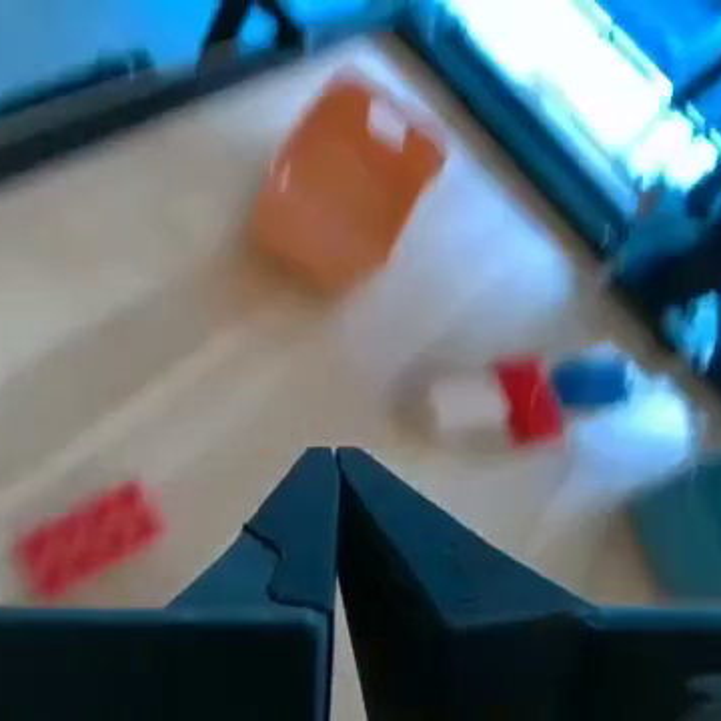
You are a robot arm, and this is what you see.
> 60 millimetres: is the red block at 79,543 wider than that?
[a] Yes
[b] No
b
> Figure out the length of the red block at 79,543.
[a] 65 millimetres
[b] 33 millimetres
a
